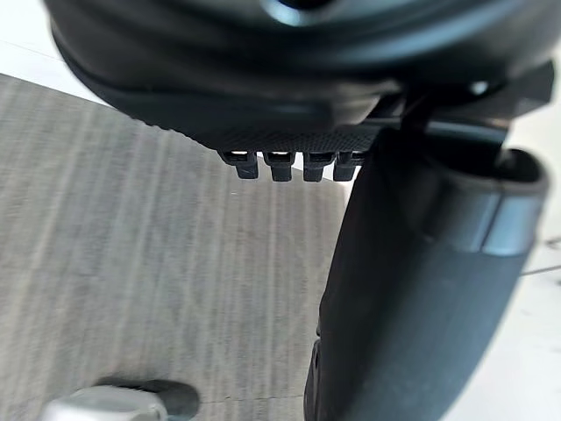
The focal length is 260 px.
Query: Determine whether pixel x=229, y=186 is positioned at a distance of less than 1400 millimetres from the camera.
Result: yes
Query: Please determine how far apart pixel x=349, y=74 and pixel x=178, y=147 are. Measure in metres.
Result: about 0.739 metres
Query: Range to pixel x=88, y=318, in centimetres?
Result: about 48.8 centimetres
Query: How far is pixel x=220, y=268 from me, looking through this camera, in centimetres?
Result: about 63.4 centimetres
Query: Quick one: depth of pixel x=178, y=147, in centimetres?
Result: about 69.0 centimetres
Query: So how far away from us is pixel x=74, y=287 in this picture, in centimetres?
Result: about 49.4 centimetres
